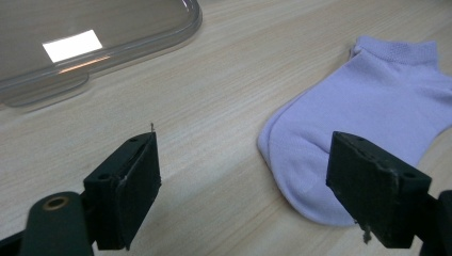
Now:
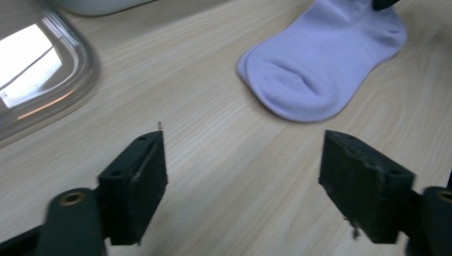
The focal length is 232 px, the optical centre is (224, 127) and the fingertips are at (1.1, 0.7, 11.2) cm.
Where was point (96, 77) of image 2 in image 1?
[199, 25]
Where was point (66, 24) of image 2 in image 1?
out of view
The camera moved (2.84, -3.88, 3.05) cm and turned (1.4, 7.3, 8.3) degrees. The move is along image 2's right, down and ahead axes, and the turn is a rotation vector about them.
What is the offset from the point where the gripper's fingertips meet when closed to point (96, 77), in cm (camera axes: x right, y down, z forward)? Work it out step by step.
Match in image 1: (199, 25)
Lens distortion: small
Without the rotation = (199, 25) rotated by (-1.4, -7.3, -8.3) degrees = (155, 36)
Disparity in x = 155 - 96 = 59 px
Pixels from centre = 155 - 224 = -69 px
Depth = (focal length * move right - pixels from centre * move ahead) / disparity = (232 * 2.84 - (-69) * 3.05) / 59 = (658.88 - (-210.45)) / 59 = 869.33 / 59 = 14.7 cm
Right of the camera = (x - centre x) * depth / focal length = (96 - 224) * 14.7 / 232 = -8.1 cm
Down from the camera = (y - centre y) * depth / focal length = (77 - 127) * 14.7 / 232 = -3.2 cm
From the fingertips = (right, down, depth) - fingertips = (-8.1, -3.2, 14.7) - (1.1, 0.7, 11.2) = (-9.2, -3.9, 3.5) cm
Is that point where the fingertips would close? no
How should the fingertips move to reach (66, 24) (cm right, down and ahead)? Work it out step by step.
Match in image 1: out of view, so can't triangulate
Depth by eye ~ 16.2 cm
Right of the camera ~ -11.2 cm
Down from the camera ~ -7.3 cm
From the fingertips = (right, down, depth) - fingertips = (-11.2, -7.3, 16.2) - (1.1, 0.7, 11.2) = (-12.3, -8.0, 5.0) cm
Is that point where the fingertips would close? no
